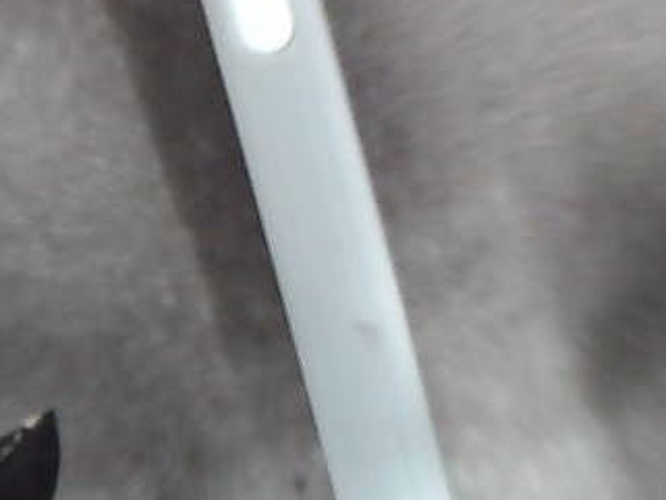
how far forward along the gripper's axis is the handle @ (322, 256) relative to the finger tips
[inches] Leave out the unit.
1.4
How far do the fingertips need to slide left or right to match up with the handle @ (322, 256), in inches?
0.4 to the left
